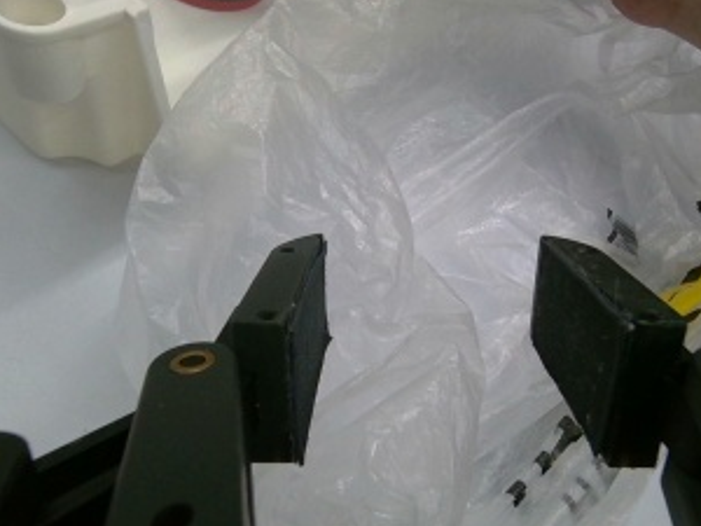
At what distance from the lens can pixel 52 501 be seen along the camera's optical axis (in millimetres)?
64

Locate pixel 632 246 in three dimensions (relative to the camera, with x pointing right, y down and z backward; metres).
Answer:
(0.159, -0.009, -0.276)

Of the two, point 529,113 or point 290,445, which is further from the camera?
point 529,113

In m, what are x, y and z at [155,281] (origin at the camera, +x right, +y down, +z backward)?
(-0.051, 0.005, -0.137)

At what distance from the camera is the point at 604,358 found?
8.0 cm

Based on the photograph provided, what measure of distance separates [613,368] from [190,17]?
10.24 inches

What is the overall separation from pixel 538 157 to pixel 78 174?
230mm

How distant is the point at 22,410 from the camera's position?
0.164 m

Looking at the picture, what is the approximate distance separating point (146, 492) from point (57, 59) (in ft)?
0.423

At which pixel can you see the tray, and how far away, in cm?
(61, 85), 14.6 cm

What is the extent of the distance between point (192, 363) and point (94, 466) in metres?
0.018

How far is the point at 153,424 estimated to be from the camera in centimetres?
6.0

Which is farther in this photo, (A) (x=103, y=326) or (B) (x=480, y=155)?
(B) (x=480, y=155)

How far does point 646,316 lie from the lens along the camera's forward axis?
7.4 cm

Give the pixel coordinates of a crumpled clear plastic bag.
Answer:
(412,141)

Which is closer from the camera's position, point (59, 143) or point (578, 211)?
point (59, 143)

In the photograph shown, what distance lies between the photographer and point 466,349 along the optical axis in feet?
0.678

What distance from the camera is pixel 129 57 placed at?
0.150 meters

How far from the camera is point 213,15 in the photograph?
0.872 ft
